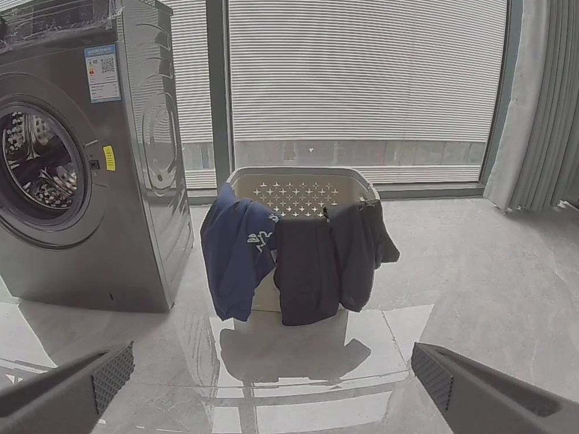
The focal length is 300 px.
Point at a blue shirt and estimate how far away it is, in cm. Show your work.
Position in the image: (236, 250)
Endpoints: (201, 239), (269, 273)
Size in the image = √((269 - 201)² + (273 - 239)²) = 76 px
Physical size ≈ 18.4 cm
Depth = focal length × physical size / size in the image = 300 × 18.4 / 76 = 72.6 cm
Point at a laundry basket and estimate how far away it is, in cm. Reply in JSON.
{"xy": [306, 191], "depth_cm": 91.1}
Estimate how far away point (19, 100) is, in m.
0.536
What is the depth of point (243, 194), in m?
0.899
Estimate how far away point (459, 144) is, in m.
1.456
